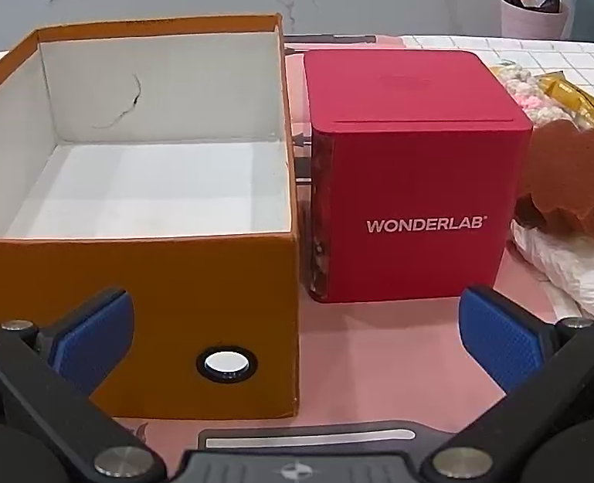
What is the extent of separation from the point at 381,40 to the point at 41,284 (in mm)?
570

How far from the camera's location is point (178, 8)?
1.691 metres

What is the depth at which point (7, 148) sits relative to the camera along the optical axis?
38.1 cm

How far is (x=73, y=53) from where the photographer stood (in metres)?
0.434

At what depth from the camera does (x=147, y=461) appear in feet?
0.215

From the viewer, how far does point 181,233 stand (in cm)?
39.1

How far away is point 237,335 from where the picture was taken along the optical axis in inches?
9.36

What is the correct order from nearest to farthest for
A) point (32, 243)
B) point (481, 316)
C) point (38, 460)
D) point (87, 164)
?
point (38, 460) < point (481, 316) < point (32, 243) < point (87, 164)

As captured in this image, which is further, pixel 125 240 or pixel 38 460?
pixel 125 240

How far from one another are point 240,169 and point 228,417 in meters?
0.227

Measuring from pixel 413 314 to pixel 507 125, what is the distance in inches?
4.82

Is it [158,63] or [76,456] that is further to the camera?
[158,63]

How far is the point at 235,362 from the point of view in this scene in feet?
0.815

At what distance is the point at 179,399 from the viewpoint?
0.871 ft

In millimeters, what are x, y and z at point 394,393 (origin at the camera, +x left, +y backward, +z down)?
(-50, -291, 80)

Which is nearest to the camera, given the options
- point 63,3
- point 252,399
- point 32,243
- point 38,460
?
point 38,460

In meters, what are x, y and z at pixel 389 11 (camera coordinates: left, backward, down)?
(-0.298, -1.724, -0.726)

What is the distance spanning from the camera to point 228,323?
23.2 cm

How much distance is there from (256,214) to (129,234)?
90mm

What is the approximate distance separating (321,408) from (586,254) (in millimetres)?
189

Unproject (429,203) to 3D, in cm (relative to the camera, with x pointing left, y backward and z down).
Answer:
(-7.0, -29.9, -1.9)

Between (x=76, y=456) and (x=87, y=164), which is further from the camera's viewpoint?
(x=87, y=164)

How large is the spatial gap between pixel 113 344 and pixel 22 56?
0.355 m
